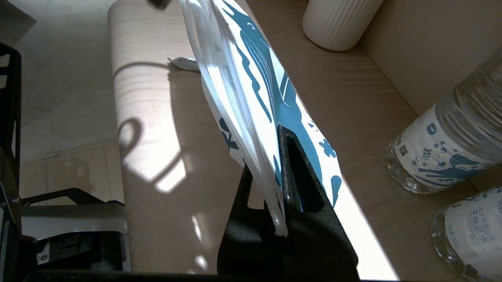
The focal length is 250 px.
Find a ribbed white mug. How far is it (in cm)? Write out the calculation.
Position in the image: (337, 18)
Opposite edges: (302, 25), (367, 25)
Size in pixels = 367 - 302 = 65 px
Physical size: about 8.9 cm
Depth = focal length * physical size / size in pixels = 250 * 8.9 / 65 = 34.2 cm
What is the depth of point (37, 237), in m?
0.611
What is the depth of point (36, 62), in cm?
119.5
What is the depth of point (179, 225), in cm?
21.0
